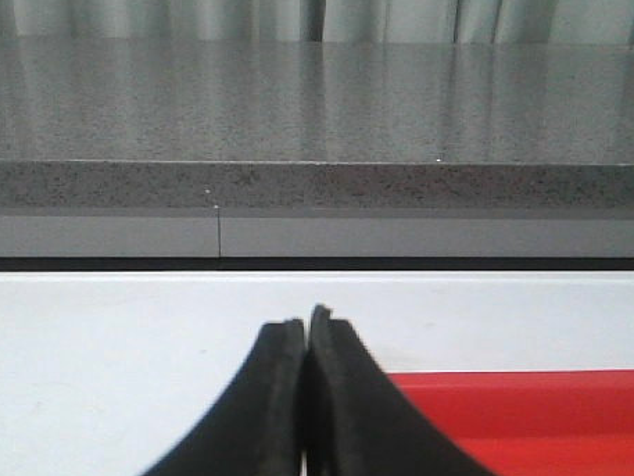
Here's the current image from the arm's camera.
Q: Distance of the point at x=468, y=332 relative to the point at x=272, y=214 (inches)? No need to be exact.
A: 7
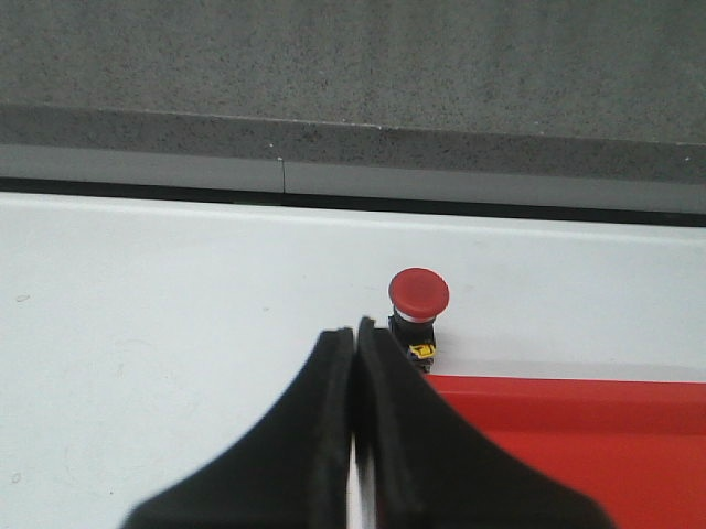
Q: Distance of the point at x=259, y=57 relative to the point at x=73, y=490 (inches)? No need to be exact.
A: 15
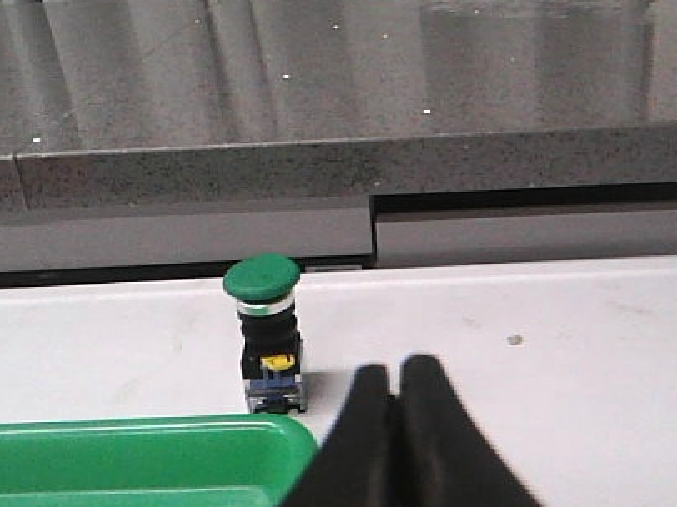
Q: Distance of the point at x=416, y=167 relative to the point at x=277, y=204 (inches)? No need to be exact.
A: 4
